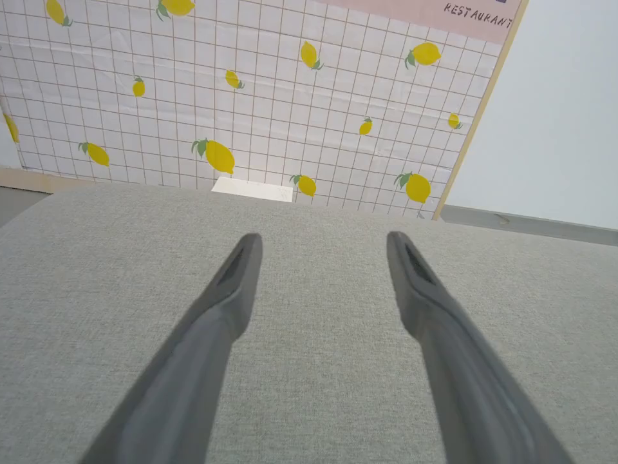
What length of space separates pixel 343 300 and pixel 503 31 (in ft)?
2.770

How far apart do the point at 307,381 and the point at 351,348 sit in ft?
0.144

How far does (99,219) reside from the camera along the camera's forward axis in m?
0.349

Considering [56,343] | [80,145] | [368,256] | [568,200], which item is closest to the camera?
[56,343]

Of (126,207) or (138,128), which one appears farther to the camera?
(138,128)

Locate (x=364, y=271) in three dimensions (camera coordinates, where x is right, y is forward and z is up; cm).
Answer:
(5.5, 32.0, -3.9)

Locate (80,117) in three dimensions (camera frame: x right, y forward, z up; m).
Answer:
(-0.622, 0.837, 0.311)

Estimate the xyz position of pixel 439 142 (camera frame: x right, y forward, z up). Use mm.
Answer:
(369, 886, 254)

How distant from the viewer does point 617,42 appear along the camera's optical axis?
2.910 ft

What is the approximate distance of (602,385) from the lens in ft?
0.806

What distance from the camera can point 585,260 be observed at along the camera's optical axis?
42.7cm

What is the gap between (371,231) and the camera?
392 mm

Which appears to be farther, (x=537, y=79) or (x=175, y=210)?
(x=537, y=79)

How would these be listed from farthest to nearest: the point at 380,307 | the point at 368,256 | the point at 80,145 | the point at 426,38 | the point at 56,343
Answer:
1. the point at 80,145
2. the point at 426,38
3. the point at 368,256
4. the point at 380,307
5. the point at 56,343

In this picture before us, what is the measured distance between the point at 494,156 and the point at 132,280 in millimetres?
1190

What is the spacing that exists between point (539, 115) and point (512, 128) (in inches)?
3.57

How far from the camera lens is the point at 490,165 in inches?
43.84

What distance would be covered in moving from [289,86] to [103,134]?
1.760 feet

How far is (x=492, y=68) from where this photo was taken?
30.84 inches

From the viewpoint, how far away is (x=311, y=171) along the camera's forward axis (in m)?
0.933

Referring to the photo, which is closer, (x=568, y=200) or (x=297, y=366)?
(x=297, y=366)

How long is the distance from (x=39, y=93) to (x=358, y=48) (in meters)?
0.836

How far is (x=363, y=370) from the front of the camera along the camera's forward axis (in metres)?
0.227
